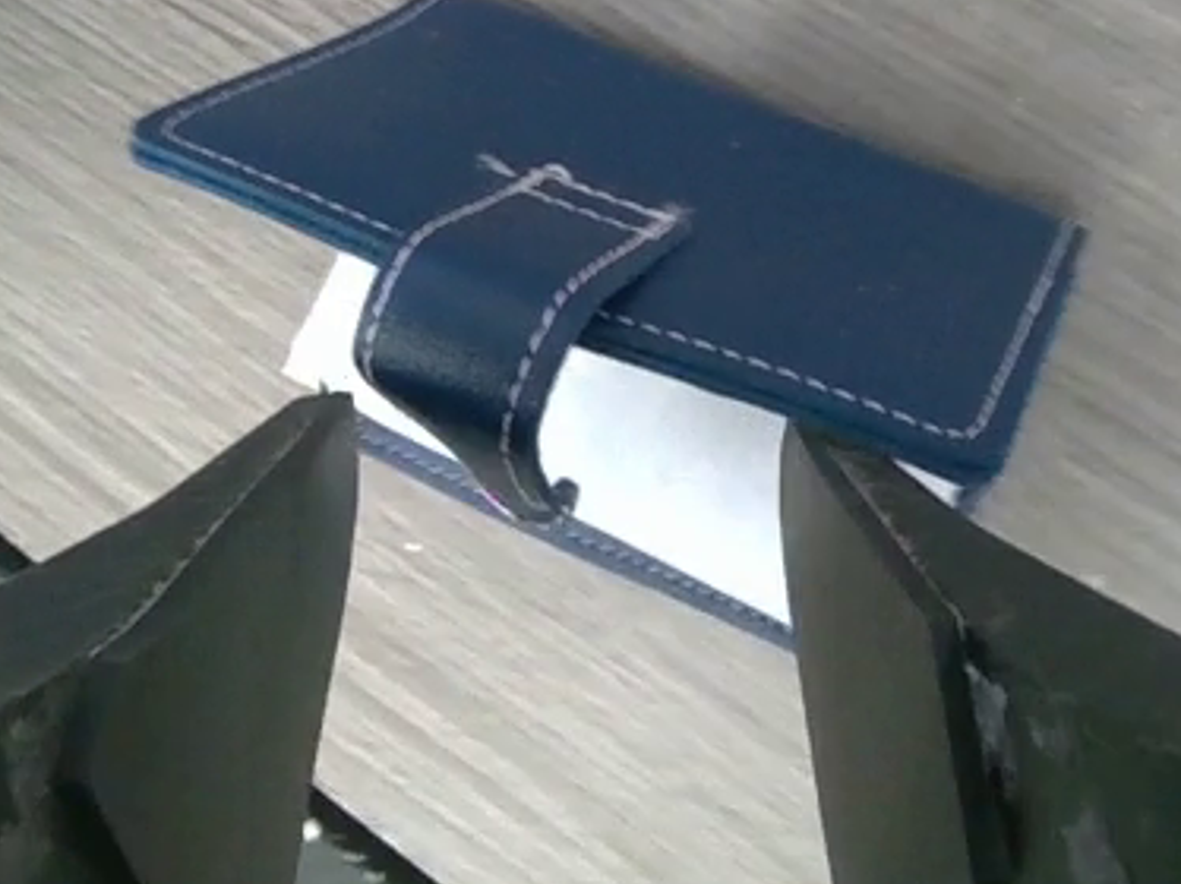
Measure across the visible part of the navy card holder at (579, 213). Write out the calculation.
True size ≈ 11.0 cm
Edge pixels: (141, 122), (1006, 460)
Apparent size = √((1006 - 141)² + (460 - 122)²) = 929 px
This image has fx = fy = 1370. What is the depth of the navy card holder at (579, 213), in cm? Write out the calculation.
Depth = focal length · true size / apparent size = 1370 · 11.0 / 929 = 16.2 cm
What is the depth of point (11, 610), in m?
0.088
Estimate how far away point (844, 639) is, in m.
0.114
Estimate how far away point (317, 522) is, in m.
0.134
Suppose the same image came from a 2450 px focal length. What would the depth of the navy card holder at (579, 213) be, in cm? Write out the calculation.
Depth = focal length · true size / apparent size = 2450 · 11.0 / 929 = 29.0 cm
